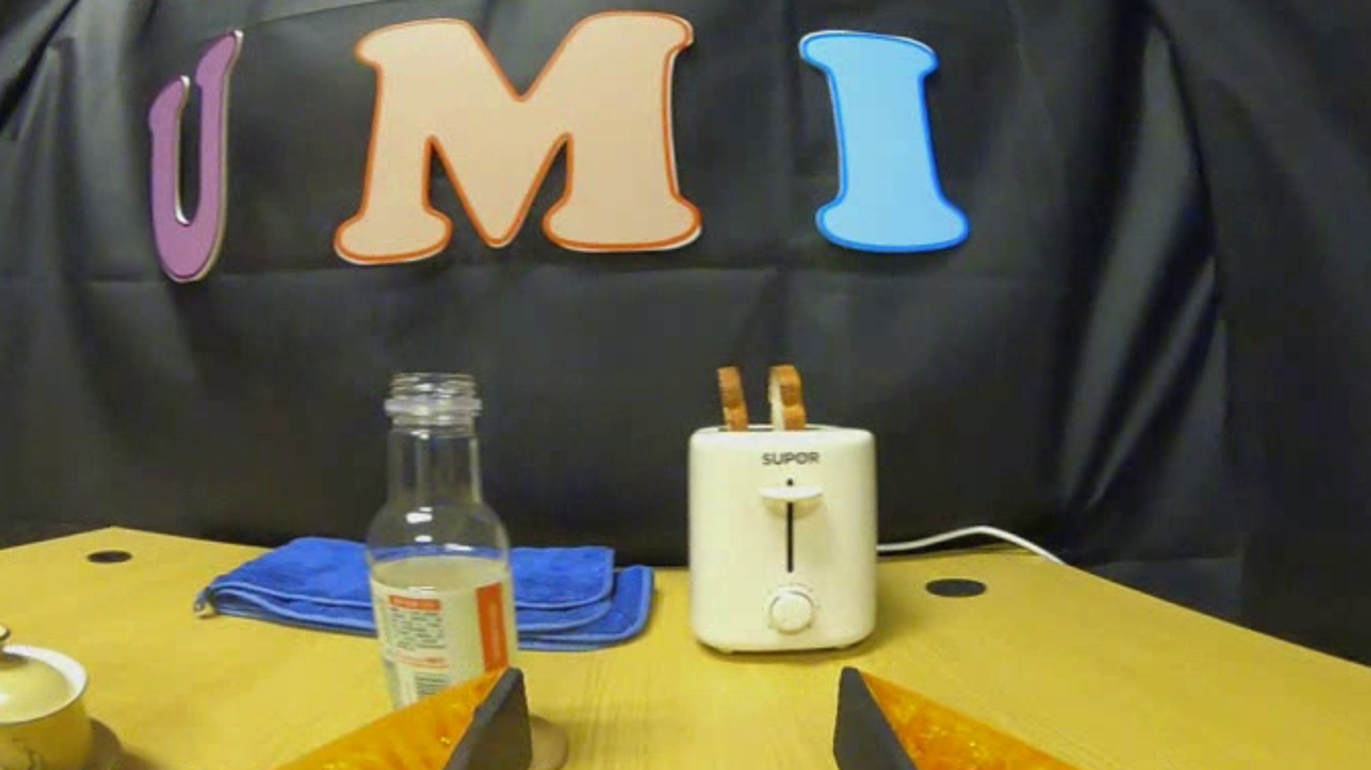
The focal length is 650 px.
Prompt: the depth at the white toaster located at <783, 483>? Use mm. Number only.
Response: 390

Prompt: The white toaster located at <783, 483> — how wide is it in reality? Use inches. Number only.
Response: 5

